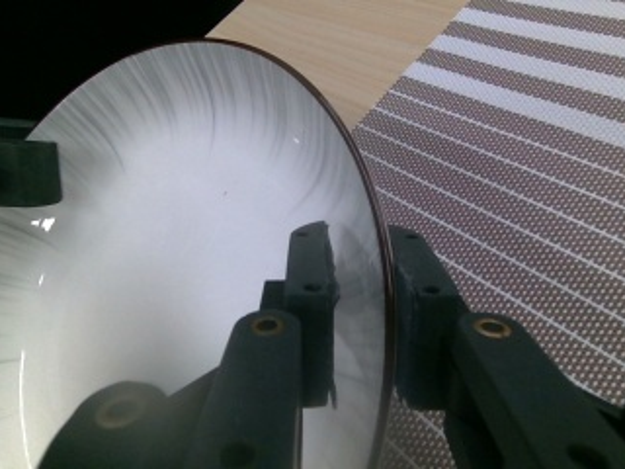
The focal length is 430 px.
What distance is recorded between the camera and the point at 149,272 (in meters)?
0.171

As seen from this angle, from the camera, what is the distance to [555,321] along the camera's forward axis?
0.458 ft

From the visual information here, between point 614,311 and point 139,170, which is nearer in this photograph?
point 614,311

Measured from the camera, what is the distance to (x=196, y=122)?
0.158 meters

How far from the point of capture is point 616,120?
0.550ft

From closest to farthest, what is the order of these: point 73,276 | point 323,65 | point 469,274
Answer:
point 469,274 → point 73,276 → point 323,65

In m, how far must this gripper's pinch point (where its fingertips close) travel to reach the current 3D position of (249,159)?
0.055

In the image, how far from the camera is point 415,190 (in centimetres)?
18.3

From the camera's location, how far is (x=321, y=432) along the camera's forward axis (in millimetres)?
93

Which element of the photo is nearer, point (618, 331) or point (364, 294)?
point (364, 294)

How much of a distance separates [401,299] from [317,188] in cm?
4.7

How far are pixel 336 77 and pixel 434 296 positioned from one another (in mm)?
193

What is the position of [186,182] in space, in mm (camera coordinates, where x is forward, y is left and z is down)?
(164, 49, -20)

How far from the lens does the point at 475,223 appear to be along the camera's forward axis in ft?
0.546

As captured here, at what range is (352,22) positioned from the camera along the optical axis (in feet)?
0.849

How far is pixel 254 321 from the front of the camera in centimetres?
6.9

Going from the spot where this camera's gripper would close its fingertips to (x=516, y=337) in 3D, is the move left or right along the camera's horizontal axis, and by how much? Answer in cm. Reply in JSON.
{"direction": "right", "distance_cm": 2.2}

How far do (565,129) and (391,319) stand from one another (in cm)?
13.9

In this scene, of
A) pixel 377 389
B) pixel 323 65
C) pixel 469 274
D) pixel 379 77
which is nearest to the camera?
pixel 377 389

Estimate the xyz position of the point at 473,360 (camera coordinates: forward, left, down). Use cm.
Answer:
(6.2, -2.4, 1.9)

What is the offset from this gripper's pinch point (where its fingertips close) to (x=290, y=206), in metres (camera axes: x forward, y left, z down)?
(0.020, 0.017, -0.015)

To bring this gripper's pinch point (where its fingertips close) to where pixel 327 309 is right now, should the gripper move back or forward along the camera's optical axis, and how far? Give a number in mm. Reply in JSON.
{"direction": "back", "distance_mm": 38}

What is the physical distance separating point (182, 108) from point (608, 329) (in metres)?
0.164

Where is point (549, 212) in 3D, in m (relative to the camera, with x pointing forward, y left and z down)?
(0.159, -0.090, -0.008)

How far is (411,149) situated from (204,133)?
94mm

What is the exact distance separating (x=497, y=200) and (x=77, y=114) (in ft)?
0.558

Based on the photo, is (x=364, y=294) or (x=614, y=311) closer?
(x=364, y=294)
